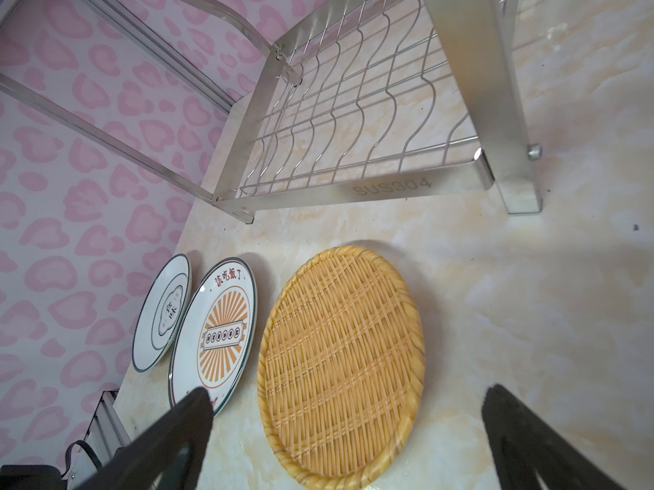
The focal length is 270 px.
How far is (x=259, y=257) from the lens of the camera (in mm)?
404

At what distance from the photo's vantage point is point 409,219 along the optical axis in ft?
0.82

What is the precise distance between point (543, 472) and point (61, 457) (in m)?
0.88

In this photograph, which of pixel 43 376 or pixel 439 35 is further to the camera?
pixel 43 376

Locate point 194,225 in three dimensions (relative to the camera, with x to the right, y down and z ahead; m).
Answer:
(-0.293, -0.040, 0.634)

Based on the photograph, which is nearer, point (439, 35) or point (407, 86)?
point (439, 35)

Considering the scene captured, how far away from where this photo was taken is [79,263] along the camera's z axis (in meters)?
0.62

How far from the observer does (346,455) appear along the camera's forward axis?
19.7 centimetres

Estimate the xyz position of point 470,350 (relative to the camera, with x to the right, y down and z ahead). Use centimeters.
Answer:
(9.8, 6.6, 17.9)

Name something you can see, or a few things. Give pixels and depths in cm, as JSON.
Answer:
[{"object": "sunburst plate", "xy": [220, 334], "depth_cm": 39.5}, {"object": "dish rack", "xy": [392, 185], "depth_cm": 20.2}]

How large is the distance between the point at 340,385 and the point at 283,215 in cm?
23.7

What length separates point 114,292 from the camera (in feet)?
2.15

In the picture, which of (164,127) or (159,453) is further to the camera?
(164,127)

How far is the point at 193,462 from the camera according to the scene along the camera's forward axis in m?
0.09

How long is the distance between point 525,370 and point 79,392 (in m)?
0.82

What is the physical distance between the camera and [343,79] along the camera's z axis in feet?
1.36

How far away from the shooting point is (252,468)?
27.6cm
